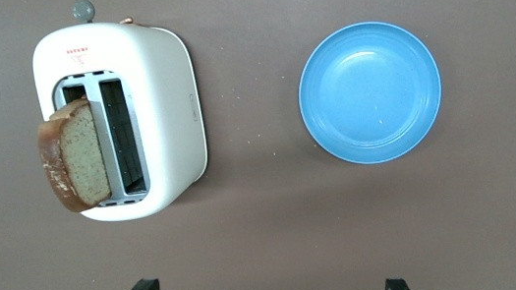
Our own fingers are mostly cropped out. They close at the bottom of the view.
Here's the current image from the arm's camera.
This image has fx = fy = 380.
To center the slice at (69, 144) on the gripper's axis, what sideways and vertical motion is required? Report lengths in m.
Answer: Left: 0.21 metres and up: 0.04 metres
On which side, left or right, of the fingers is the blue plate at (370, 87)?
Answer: Right
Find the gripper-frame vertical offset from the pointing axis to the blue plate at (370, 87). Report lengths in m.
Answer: Up: 0.11 metres
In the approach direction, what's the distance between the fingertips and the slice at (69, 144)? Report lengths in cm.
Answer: 21 centimetres
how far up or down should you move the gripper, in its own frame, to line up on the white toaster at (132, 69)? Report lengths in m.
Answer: Up: 0.12 metres
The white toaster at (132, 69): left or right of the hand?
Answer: Left
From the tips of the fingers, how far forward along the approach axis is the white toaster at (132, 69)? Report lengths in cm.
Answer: 25 centimetres
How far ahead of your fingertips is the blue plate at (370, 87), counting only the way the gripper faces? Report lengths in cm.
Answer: 40 centimetres
